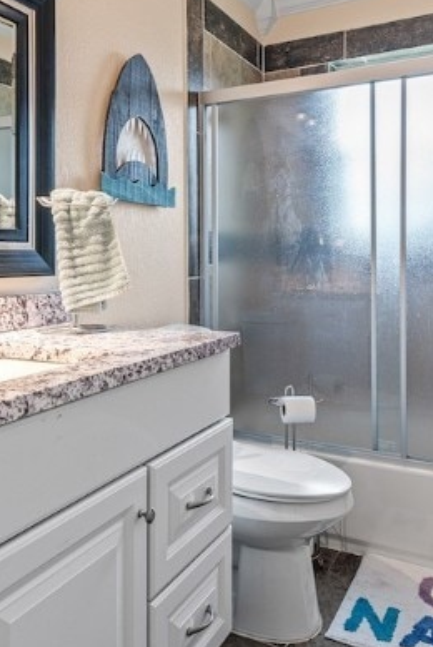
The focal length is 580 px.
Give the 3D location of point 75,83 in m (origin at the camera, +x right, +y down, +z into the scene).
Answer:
(-0.42, -0.72, 1.64)

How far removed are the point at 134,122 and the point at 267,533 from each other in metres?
1.35

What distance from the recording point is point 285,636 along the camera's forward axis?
1.80 m

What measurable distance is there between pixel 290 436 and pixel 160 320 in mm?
727

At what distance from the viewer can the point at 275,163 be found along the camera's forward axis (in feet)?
7.82

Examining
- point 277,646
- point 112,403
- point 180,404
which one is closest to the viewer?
point 112,403

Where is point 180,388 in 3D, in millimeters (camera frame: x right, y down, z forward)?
(-77, 131, 1265)

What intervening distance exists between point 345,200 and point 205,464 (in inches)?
51.8

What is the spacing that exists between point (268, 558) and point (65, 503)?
102 cm

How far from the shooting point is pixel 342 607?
1965 millimetres

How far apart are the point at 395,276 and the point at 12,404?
5.66 feet

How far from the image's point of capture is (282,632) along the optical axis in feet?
5.93

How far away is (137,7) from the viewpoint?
1.88 metres

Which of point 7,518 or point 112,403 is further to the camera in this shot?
point 112,403

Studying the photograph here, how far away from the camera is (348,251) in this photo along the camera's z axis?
2.28m

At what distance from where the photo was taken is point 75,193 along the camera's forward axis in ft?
4.91

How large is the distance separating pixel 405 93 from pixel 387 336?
935mm

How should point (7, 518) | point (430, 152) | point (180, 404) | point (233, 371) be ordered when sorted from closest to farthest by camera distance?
point (7, 518)
point (180, 404)
point (430, 152)
point (233, 371)

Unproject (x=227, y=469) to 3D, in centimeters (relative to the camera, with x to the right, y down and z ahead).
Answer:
(3, 35, 149)

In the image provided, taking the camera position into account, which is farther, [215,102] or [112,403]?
[215,102]

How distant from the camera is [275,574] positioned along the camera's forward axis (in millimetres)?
1808

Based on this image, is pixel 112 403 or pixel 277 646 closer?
pixel 112 403

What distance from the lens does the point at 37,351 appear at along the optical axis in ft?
4.10
